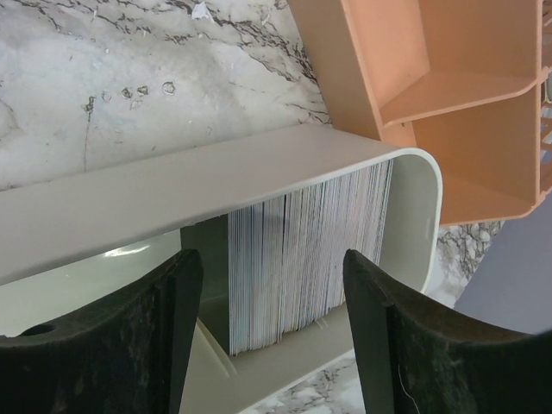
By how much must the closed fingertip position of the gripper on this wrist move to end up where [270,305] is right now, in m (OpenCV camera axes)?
(-0.001, 0.027, 0.030)

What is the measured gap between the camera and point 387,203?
0.641 feet

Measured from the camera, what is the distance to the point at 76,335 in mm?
66

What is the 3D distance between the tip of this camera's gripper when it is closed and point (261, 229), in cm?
1.6

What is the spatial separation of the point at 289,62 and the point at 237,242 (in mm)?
107

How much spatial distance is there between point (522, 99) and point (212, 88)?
0.157 metres

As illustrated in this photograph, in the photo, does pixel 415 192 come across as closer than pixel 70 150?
No

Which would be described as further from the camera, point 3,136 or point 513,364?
point 3,136

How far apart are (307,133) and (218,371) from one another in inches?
4.97

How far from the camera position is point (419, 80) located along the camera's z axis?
0.219 metres

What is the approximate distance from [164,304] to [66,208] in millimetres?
57

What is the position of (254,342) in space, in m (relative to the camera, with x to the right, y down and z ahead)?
(-0.011, 0.066, 0.182)

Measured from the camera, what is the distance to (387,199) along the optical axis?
19.4cm

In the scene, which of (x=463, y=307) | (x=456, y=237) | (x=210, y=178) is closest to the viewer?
(x=210, y=178)

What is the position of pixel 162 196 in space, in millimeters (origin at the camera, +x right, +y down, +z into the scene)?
(-40, -4, 133)

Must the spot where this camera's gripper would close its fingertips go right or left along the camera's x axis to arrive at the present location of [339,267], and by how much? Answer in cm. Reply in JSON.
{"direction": "right", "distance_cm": 3.5}

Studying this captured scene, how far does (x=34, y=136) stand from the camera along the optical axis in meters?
0.156

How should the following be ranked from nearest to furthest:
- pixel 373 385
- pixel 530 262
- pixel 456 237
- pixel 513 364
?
pixel 513 364
pixel 373 385
pixel 456 237
pixel 530 262

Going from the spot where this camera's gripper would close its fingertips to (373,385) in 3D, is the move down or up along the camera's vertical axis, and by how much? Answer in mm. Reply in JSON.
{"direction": "down", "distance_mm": 28}

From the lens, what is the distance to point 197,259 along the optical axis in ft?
0.462

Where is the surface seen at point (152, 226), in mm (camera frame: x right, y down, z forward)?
(-37, 6, 112)

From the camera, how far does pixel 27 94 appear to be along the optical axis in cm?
15.0

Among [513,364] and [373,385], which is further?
[373,385]

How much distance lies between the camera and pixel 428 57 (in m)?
0.218

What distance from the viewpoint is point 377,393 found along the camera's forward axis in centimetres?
9.3

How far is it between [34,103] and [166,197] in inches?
2.90

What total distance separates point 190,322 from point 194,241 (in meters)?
0.062
